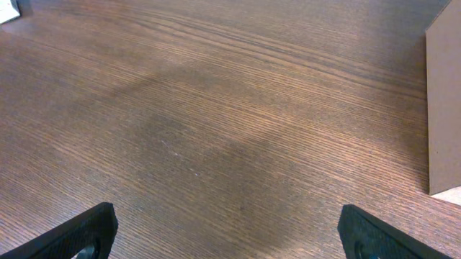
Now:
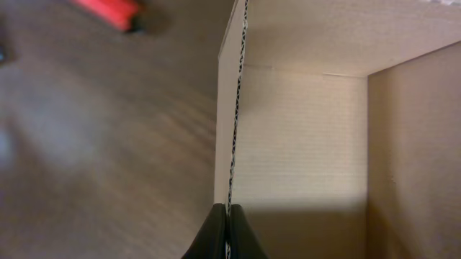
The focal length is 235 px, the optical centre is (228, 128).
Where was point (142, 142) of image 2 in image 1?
[117, 39]
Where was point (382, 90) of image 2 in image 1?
out of view
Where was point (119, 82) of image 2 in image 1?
[103, 14]
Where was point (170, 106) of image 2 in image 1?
[139, 19]
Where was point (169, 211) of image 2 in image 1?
[136, 72]
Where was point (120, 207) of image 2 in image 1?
[96, 76]
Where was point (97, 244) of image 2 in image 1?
[74, 102]
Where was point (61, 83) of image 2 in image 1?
[61, 21]
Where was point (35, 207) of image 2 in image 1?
[26, 88]
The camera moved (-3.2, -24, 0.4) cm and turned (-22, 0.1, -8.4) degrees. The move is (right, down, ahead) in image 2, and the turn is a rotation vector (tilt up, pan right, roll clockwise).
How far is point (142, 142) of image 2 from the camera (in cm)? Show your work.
Match in image 1: (117, 39)
Lens distortion: small
Without the rotation = (117, 39) rotated by (22, -0.1, 8.4) degrees = (110, -112)
Shift in y = -112 − 142 = -254 px
Pixels from centre = -112 − 128 = -240 px
Depth = (focal length × move down − pixels from centre × move ahead) / shift = (235 × (-24) − (-240) × 0.4) / (-254) = (-5640 − (-96)) / (-254) = -5544 / (-254) = 21.8 cm
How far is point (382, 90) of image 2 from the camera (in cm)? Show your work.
Match in image 1: out of view, so can't triangulate
Estimated depth ≈ 20.4 cm
